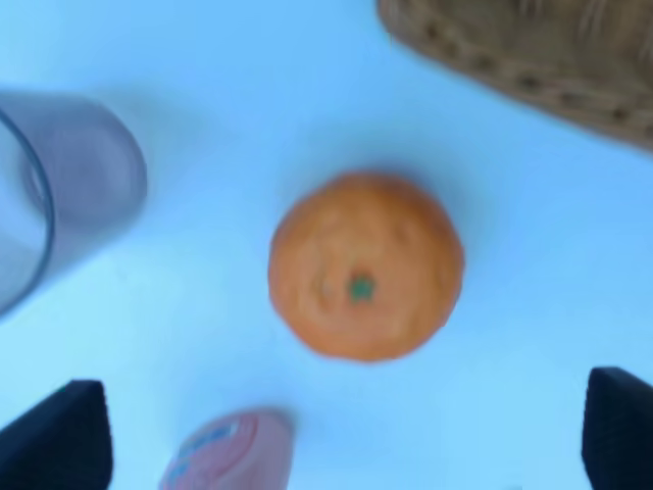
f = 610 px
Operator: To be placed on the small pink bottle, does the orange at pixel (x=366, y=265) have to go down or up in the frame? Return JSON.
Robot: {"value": "down"}
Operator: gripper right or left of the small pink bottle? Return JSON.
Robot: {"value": "right"}
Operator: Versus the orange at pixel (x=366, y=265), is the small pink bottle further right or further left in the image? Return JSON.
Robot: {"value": "left"}
